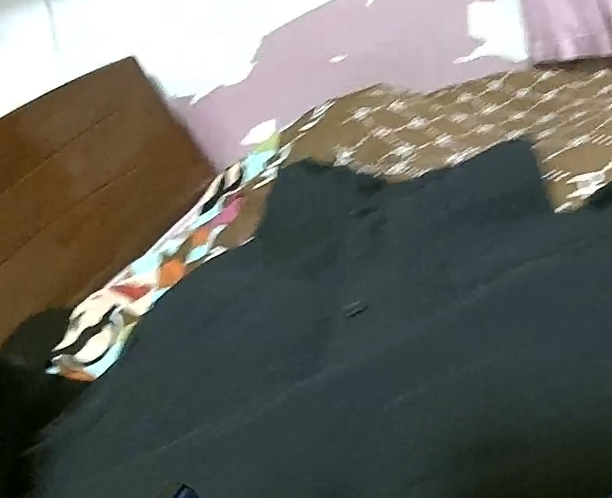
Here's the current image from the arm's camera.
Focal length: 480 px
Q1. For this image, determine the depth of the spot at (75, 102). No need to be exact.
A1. About 1096 millimeters.

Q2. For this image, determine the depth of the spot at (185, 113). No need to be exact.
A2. About 1412 millimeters.

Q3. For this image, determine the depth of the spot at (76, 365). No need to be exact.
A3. About 625 millimeters.

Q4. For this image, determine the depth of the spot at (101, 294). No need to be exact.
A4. About 817 millimeters.

